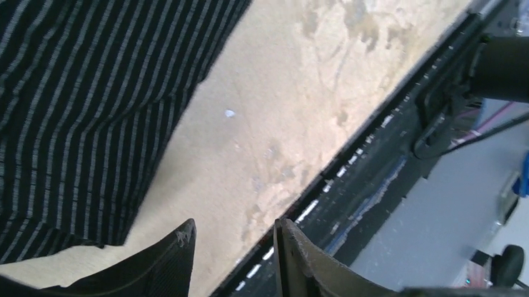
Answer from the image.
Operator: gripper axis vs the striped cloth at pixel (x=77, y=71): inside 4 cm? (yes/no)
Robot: No
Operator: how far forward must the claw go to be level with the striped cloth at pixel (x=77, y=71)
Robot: About 2.9 cm
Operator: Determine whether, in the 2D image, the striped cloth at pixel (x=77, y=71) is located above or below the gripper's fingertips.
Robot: Above
